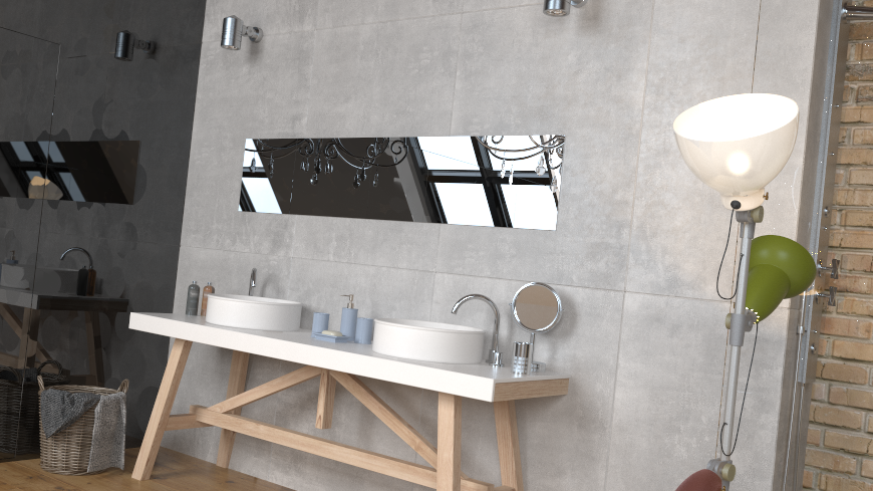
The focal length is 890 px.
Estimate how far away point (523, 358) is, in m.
3.21
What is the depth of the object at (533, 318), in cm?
340.9
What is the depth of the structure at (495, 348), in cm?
352.6
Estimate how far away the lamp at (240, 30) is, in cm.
456.5
